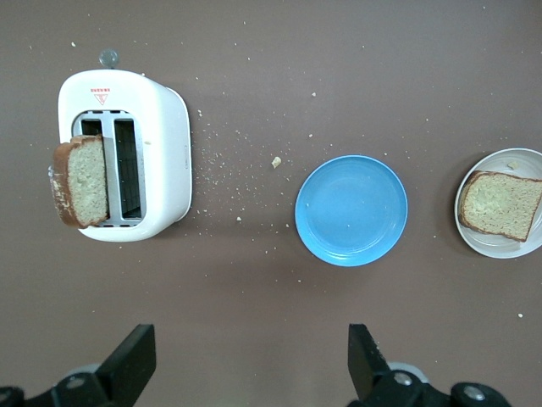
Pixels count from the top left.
<question>Should the end effector go left or right so it's aligned with the toaster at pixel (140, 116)? Answer in a sentence.</question>
<answer>The answer is left.</answer>
<question>how far forward must the claw go to be level with the toaster
Tell me briefly.</question>
<answer>259 mm in the pointing direction.</answer>
